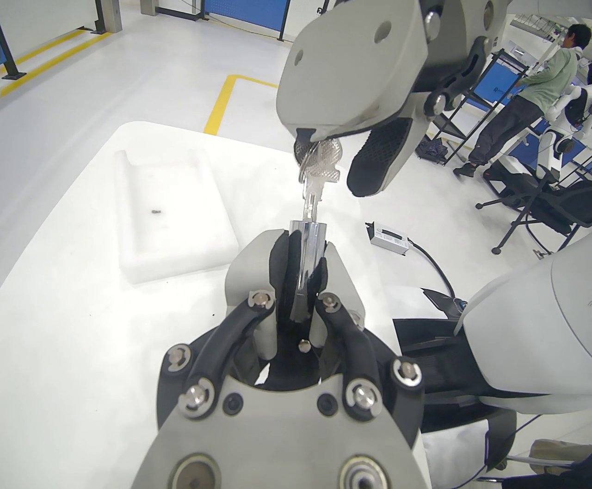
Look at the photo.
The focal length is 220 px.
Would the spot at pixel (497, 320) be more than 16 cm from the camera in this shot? Yep.
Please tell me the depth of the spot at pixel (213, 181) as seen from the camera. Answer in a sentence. The scene depth at the spot at pixel (213, 181) is 41.6 cm.
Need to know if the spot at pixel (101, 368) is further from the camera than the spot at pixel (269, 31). Nope.
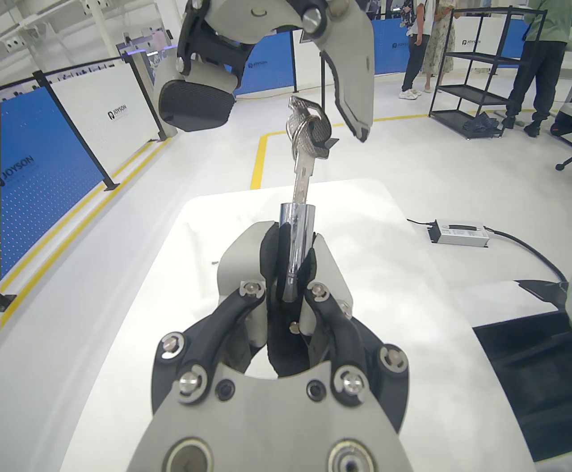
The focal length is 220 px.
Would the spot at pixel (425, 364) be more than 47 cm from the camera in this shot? Nope.
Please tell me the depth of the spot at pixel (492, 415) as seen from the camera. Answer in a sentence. The scene depth at the spot at pixel (492, 415) is 22.8 cm.
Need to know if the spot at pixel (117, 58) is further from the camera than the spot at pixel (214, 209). Yep.
